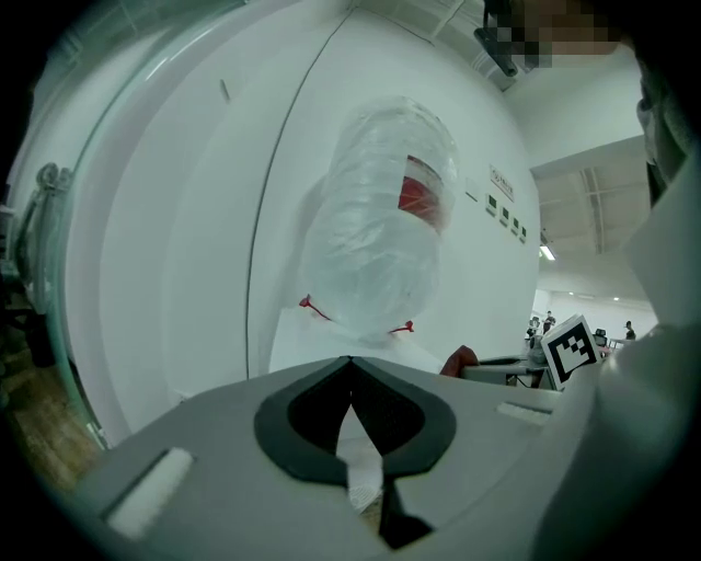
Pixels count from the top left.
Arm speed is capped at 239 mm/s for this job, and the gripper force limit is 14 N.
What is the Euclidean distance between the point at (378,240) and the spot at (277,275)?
approximately 29.3 centimeters

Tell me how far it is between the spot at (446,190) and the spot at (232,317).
approximately 55.8 centimeters

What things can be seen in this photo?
Clear plastic-looking object, red ties, white wall, black gripper fingers, black-and-white marker, people

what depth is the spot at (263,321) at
approximately 40.0 centimeters

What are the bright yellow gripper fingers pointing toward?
The gripper fingers are black, not yellow, and they point toward the clear plastic-looking object by the white wall.

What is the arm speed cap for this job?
The arm speed is capped at 239 mm/s.

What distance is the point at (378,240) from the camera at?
approximately 21.7 centimeters

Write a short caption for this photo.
A gripper faces a bulky, clear plastic-looking object against a white wall in a bright indoor space.

